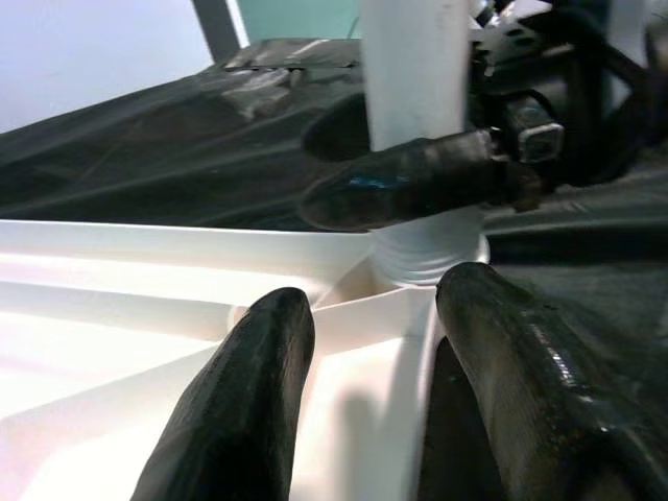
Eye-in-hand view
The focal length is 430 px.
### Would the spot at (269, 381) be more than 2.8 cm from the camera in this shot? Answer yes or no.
Yes

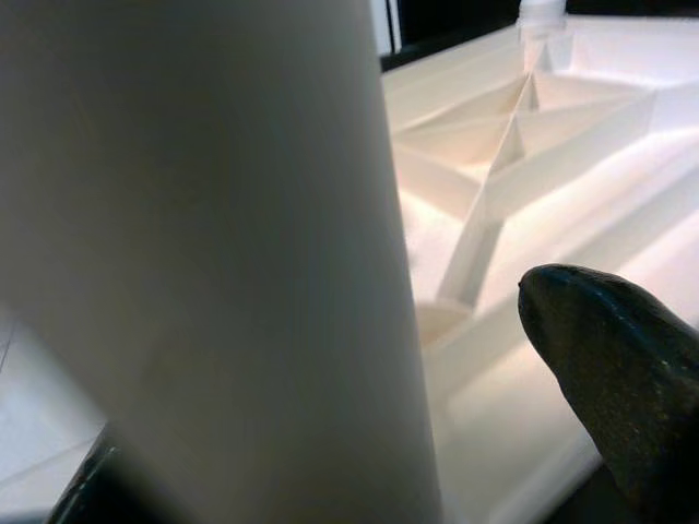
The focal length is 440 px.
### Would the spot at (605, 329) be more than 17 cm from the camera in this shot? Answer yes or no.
No

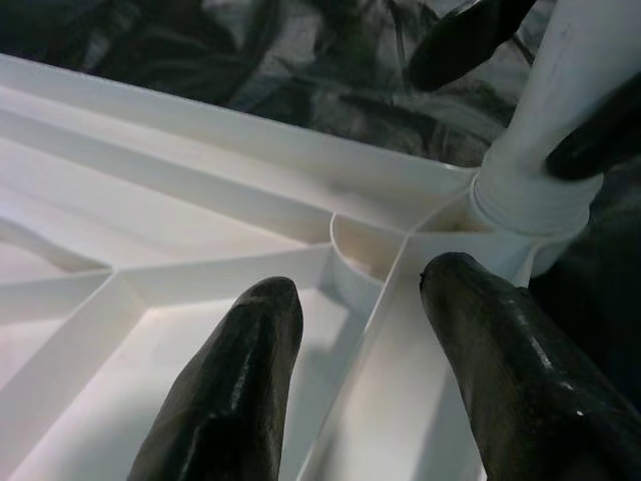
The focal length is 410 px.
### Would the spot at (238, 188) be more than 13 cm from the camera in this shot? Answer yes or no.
Yes

